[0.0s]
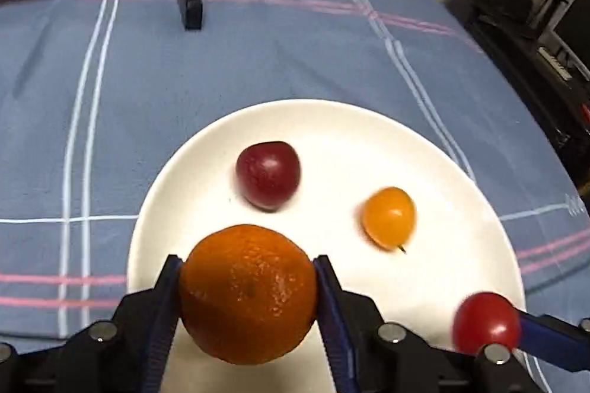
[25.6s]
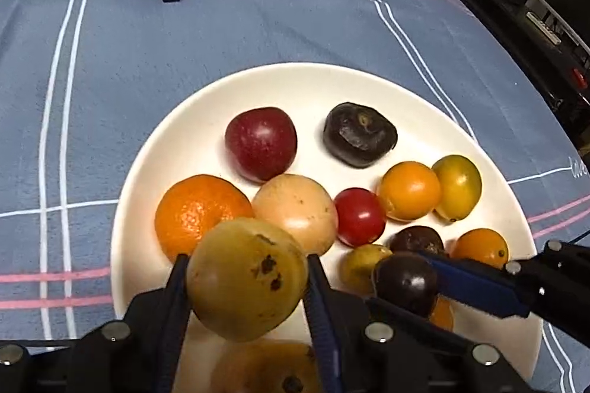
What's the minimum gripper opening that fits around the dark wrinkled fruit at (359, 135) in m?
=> about 0.043 meters
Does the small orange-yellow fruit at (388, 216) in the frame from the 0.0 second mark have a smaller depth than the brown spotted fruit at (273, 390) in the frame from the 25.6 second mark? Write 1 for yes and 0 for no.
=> 0
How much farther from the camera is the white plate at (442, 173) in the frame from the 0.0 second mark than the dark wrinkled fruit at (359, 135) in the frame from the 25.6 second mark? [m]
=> 0.038 meters
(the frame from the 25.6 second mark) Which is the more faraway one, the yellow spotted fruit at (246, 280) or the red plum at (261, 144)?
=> the red plum
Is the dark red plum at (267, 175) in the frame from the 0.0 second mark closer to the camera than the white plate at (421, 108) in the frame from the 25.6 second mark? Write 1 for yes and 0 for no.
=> 1
